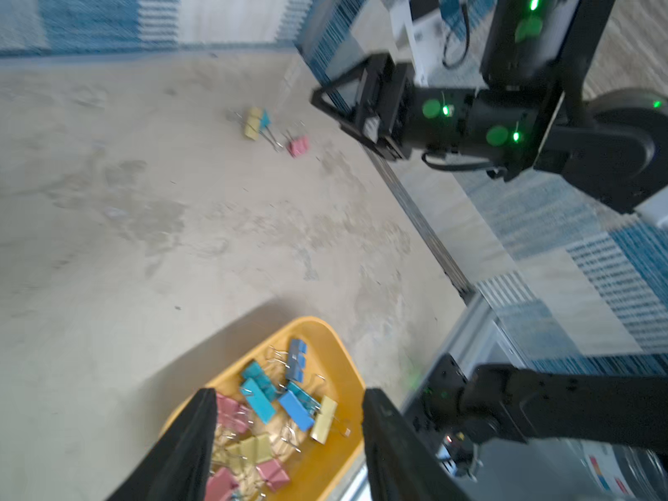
In the photo, do the fingertips sit to the right or to the left of the pink clip at column 220, row 484?
right
On screen, is the pink clip at column 220, row 484 positioned down or up compared with the blue binder clip at column 298, row 348?
down
Would the fingertips end up beyond the pink clip at column 220, row 484 if the gripper moved forward exactly 5 centimeters?
no
